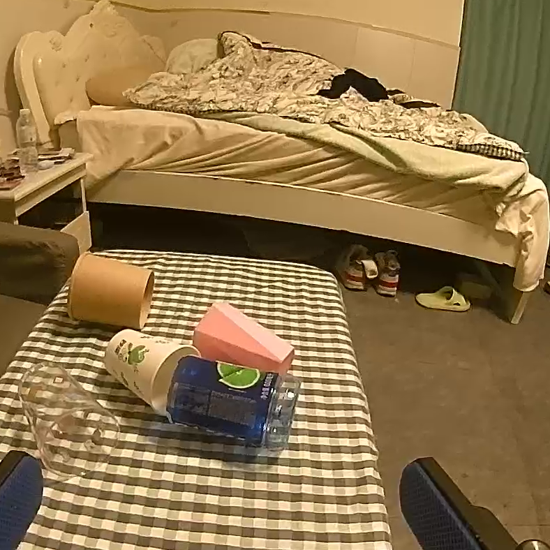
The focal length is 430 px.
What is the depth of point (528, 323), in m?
1.55
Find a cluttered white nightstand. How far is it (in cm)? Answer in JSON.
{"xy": [50, 209], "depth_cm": 141.2}
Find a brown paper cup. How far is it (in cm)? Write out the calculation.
Position in the image: (109, 290)
Endpoints: (105, 324), (116, 260)
Apparent span = √((116 − 105)² + (324 − 260)²) = 65 px
Actual span ≈ 7.6 cm
Distance from the camera = focal length × actual span / apparent span = 430 × 7.6 / 65 = 50.3 cm
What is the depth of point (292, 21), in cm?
225.4
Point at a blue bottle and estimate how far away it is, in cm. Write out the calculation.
Position in the image: (248, 404)
Endpoints: (170, 389), (293, 414)
Apparent span = √((293 − 170)² + (414 − 389)²) = 126 px
Actual span ≈ 10.7 cm
Distance from the camera = focal length × actual span / apparent span = 430 × 10.7 / 126 = 36.5 cm
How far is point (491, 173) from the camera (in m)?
1.22
